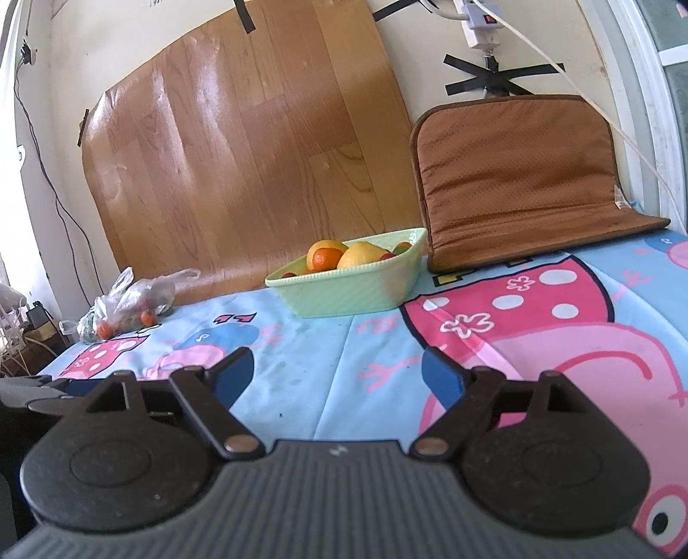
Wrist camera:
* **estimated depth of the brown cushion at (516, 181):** 17.0 inches
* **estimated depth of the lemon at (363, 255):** 12.8 inches
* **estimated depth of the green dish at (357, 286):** 12.1 inches
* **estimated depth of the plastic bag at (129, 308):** 20.5 inches
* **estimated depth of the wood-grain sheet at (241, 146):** 20.2 inches
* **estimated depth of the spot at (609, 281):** 8.3 inches
